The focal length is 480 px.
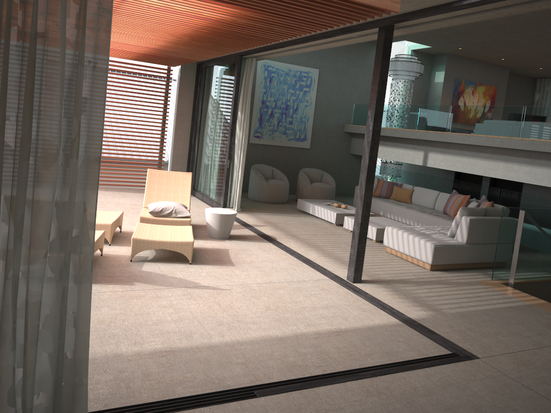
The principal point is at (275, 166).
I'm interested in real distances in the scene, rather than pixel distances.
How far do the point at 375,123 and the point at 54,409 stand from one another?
409cm

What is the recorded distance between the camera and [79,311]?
2257mm

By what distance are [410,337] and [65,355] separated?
2.93 metres

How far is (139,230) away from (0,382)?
11.8 ft

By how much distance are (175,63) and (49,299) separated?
813 cm

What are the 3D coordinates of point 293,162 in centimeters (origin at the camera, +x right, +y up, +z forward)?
(47, 10, 1228)

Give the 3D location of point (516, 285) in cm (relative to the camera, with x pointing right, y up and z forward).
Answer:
(322, -159, 634)

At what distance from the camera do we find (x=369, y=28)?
5368 mm

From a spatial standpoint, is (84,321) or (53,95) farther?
(84,321)

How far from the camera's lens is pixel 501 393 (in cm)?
333

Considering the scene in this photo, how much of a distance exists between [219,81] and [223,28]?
3.88 metres

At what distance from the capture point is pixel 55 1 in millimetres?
2021

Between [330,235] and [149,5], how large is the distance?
4.67 metres

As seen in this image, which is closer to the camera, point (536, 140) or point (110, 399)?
point (110, 399)

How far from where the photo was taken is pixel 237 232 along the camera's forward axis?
24.5 ft

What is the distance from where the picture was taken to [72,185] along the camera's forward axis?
85.2 inches

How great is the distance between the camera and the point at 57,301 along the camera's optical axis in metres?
2.24

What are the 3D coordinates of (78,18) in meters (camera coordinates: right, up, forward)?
(-0.89, 0.67, 2.15)

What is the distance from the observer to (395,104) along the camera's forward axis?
44.9ft

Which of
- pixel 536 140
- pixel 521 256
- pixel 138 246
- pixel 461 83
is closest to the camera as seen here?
pixel 138 246

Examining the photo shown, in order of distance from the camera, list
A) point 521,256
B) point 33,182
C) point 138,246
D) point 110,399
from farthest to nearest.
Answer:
point 521,256
point 138,246
point 110,399
point 33,182

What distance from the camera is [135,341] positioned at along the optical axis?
354 centimetres

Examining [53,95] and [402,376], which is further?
[402,376]
